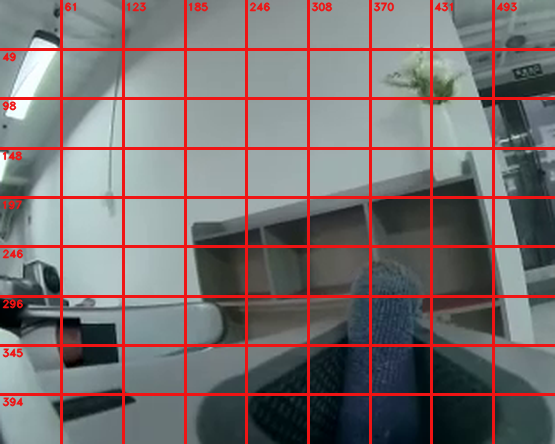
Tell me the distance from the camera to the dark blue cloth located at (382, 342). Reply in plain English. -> 3.4 inches from the camera.
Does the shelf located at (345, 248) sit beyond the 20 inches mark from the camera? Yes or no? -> Yes.
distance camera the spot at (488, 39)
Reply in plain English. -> It's roughly 57.3 inches from the lens.
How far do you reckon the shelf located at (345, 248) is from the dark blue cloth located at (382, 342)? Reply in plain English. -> I get 26.7 inches.
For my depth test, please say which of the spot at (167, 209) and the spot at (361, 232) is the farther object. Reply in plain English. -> The spot at (167, 209), it's more distant.
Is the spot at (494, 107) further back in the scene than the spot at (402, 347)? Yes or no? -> Yes.
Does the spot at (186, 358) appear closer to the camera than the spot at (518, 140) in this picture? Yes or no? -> Yes.
